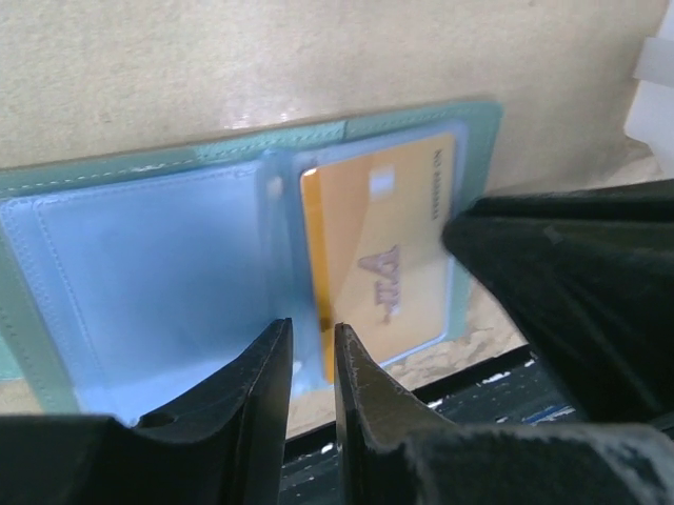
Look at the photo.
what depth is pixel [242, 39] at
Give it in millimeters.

111 mm

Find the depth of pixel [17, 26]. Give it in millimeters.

92 mm

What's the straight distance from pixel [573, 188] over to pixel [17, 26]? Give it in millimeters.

199 mm

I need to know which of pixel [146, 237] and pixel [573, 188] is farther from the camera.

Pixel [573, 188]

